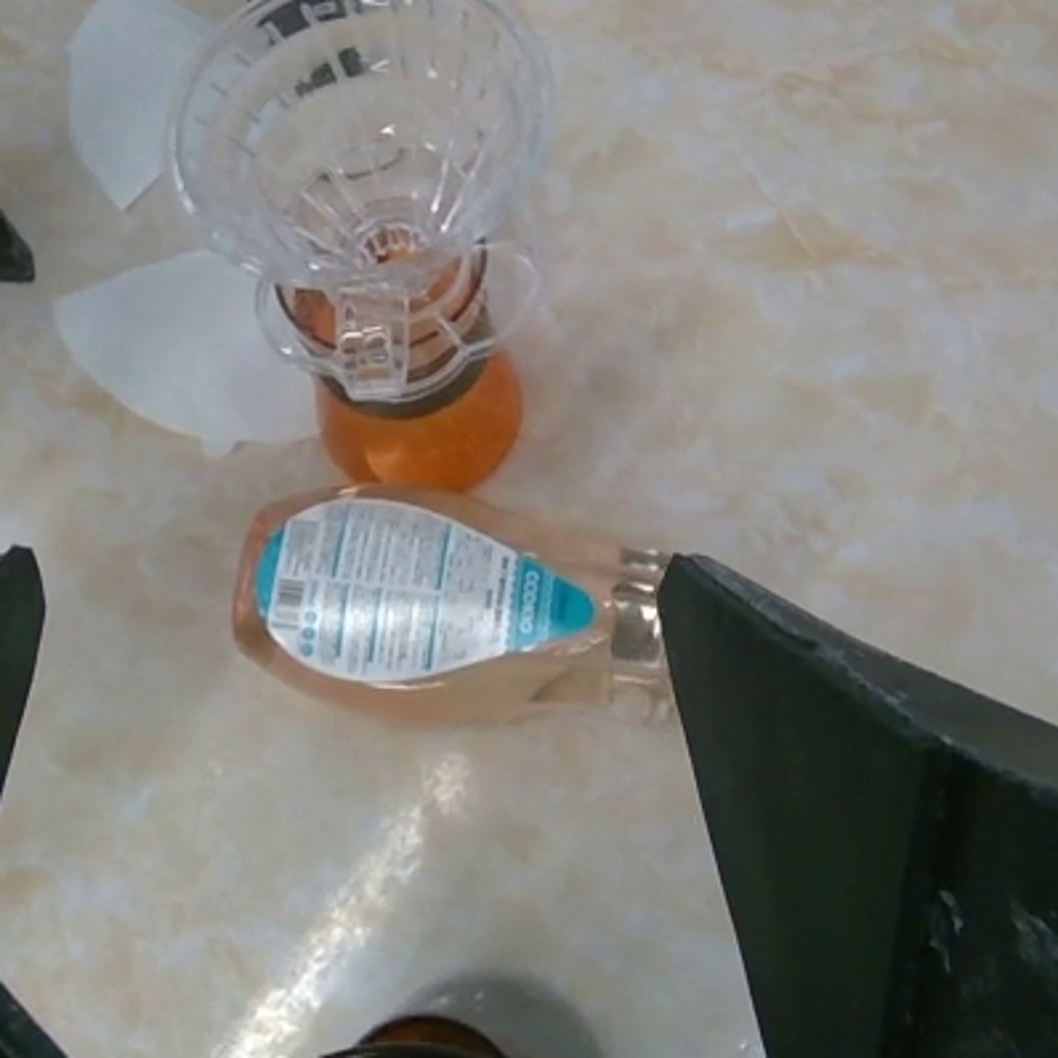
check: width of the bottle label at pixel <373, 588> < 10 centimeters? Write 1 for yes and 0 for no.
1
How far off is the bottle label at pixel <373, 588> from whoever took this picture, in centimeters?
38.6 centimeters.
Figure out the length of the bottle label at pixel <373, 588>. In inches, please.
Around 4.9 inches long.
